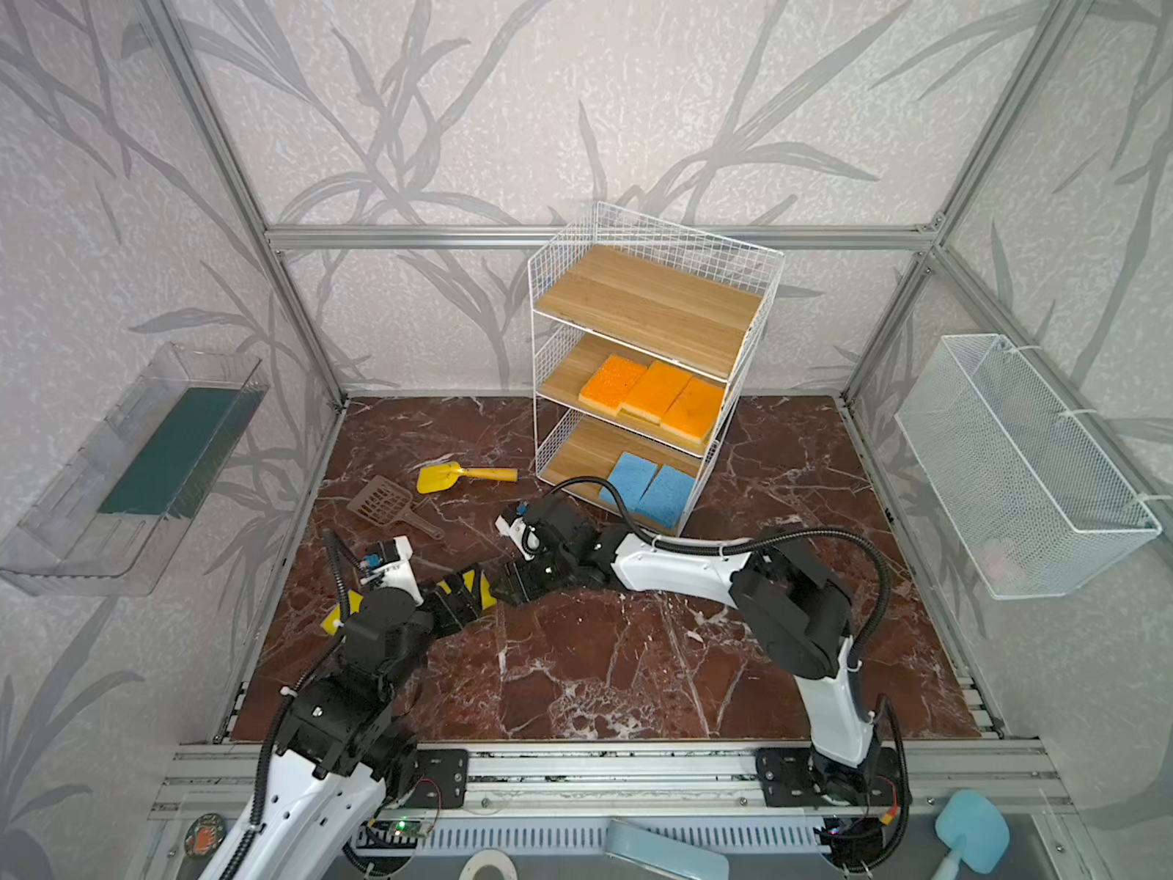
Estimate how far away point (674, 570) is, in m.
0.600
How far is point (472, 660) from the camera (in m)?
0.862
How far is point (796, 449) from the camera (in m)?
1.146
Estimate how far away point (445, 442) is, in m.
1.153
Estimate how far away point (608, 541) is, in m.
0.694
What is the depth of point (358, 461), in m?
1.122
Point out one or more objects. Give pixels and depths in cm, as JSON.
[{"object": "yellow plastic scoop", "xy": [438, 476], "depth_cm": 107.7}, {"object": "brown slotted litter scoop", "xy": [381, 500], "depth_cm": 105.4}]
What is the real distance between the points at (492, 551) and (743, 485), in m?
0.511
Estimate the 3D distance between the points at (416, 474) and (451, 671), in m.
0.407
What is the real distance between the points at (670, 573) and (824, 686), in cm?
19.0
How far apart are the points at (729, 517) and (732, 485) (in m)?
0.076
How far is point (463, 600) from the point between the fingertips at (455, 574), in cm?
9.8
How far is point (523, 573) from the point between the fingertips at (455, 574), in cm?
9.9
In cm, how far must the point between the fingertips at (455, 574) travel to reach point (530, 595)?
11.3
